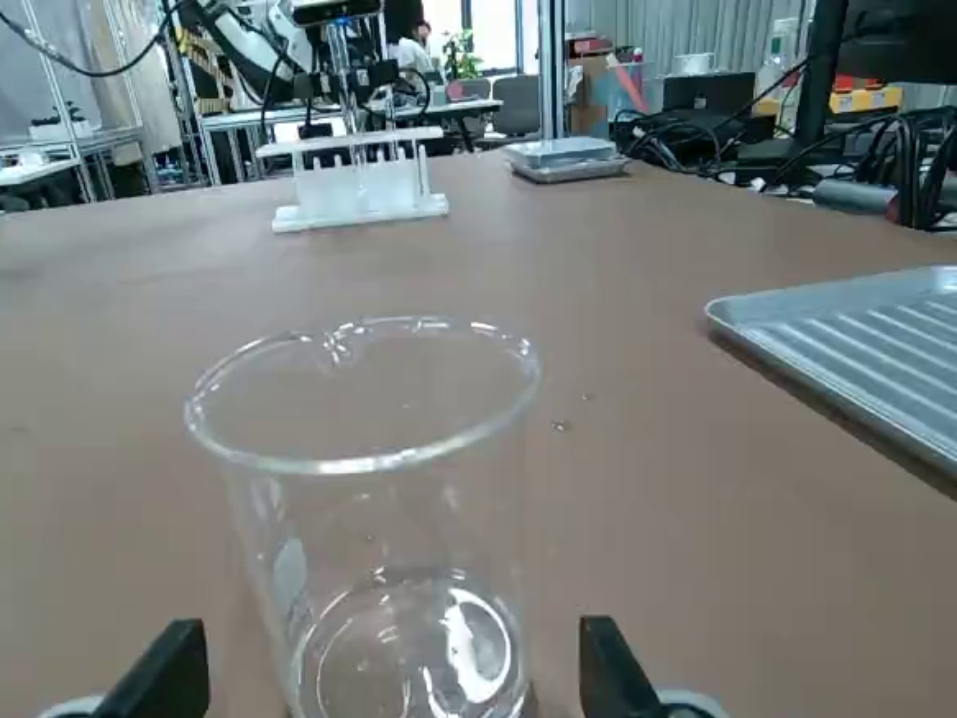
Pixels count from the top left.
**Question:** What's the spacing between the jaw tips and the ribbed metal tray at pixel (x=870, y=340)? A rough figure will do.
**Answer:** The ribbed metal tray at pixel (x=870, y=340) is 33 cm away.

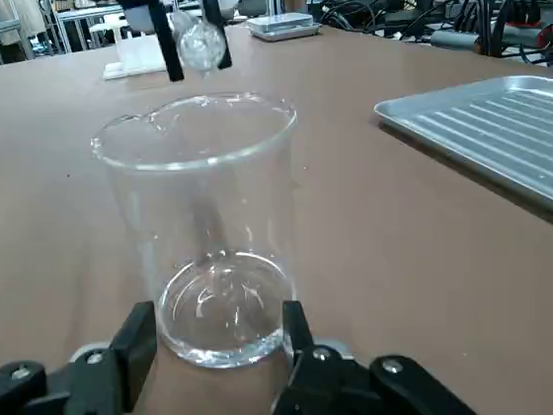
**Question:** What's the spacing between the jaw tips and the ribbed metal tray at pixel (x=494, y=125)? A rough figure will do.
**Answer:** The ribbed metal tray at pixel (x=494, y=125) is 31 cm away.

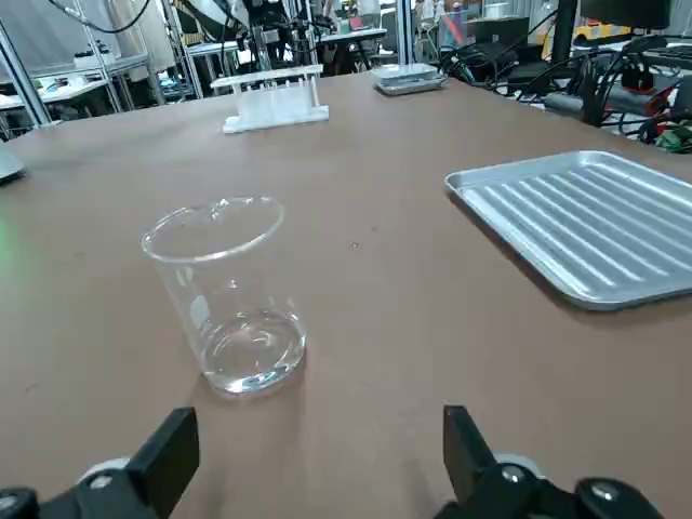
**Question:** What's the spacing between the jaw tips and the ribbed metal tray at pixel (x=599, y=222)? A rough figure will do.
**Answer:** The ribbed metal tray at pixel (x=599, y=222) is 33 cm away.

